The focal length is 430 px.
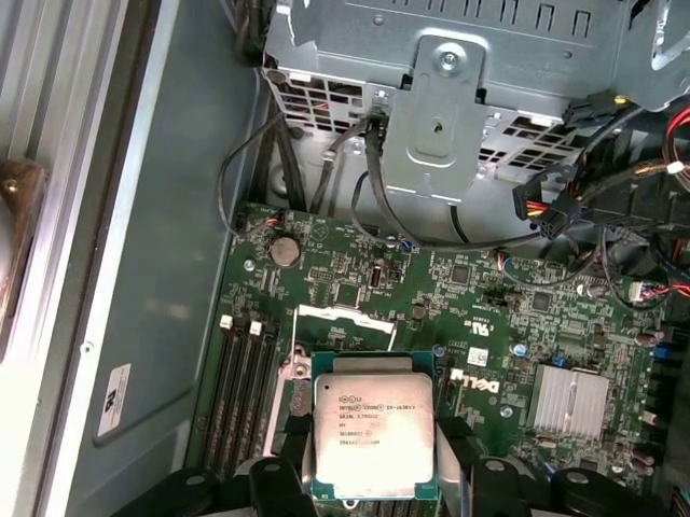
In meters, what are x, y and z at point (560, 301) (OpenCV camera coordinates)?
(0.149, 0.025, 0.293)

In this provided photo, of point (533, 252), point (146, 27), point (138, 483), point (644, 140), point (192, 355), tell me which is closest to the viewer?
point (146, 27)

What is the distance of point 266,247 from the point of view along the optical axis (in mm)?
300

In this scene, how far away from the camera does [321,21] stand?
224 mm

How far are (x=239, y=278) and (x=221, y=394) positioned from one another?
0.083 m

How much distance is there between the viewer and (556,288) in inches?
11.56

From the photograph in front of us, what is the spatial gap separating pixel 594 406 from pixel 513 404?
0.051 meters

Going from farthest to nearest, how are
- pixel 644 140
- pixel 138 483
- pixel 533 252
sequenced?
pixel 533 252
pixel 138 483
pixel 644 140

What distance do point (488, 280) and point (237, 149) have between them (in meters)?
0.190

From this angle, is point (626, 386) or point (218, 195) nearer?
point (218, 195)

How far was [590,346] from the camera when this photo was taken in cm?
29.1

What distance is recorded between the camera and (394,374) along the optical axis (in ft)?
0.506

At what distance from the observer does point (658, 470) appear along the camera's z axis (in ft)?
0.924

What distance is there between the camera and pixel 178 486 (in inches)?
3.80

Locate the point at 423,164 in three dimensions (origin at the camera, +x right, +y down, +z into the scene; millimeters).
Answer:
(40, -51, 219)

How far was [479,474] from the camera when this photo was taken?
10.4 centimetres

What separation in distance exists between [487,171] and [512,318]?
4.20 inches

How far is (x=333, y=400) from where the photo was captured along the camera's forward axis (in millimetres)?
150

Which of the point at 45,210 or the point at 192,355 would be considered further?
the point at 45,210

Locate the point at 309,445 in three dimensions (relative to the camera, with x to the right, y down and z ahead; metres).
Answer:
(-0.011, 0.059, 0.139)

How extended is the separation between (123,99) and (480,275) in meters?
0.235

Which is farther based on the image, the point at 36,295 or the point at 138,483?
the point at 36,295

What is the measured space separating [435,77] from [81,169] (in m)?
0.275
